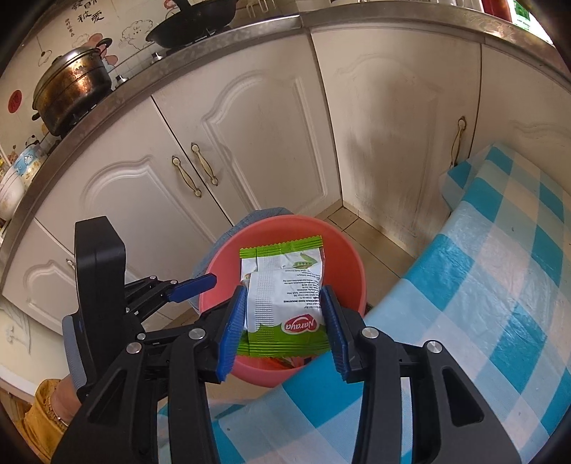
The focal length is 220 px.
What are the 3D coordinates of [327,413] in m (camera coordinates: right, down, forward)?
(0.025, 0.109, 0.102)

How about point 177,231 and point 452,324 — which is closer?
point 452,324

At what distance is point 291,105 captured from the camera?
50.9 cm

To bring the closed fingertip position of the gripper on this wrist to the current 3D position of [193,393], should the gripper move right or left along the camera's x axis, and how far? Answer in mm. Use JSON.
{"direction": "left", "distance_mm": 27}

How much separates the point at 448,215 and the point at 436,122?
23.6 cm

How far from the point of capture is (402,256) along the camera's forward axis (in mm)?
721

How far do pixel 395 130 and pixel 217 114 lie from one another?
0.411 meters

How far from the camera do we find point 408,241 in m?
0.653

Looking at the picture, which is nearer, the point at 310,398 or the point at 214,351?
the point at 214,351

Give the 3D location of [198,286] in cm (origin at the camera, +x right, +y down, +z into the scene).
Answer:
(-9.1, 5.1, 20.9)

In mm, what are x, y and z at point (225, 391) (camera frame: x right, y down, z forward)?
(-217, 548, 616)

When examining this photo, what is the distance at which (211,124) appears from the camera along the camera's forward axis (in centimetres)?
43.3

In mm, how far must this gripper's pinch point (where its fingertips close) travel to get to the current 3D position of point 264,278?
19

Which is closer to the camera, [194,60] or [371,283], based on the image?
[194,60]

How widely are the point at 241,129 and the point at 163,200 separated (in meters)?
0.256

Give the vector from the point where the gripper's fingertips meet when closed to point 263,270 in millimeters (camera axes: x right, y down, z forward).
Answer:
(-16, -16, 7)

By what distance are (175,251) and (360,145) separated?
610mm

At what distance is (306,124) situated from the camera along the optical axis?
0.573m

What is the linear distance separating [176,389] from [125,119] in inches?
19.20

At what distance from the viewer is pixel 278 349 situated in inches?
4.06

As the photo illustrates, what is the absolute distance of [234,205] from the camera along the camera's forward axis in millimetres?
604

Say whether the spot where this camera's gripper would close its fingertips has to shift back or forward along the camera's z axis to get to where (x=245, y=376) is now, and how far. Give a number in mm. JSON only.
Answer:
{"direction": "forward", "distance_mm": 66}

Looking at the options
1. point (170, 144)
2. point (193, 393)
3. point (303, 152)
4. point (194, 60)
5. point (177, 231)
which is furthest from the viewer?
point (303, 152)

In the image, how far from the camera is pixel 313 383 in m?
0.117

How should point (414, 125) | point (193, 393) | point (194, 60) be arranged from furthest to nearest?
point (414, 125)
point (194, 60)
point (193, 393)

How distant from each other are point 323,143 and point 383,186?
0.754 ft

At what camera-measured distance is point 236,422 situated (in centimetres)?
10.7
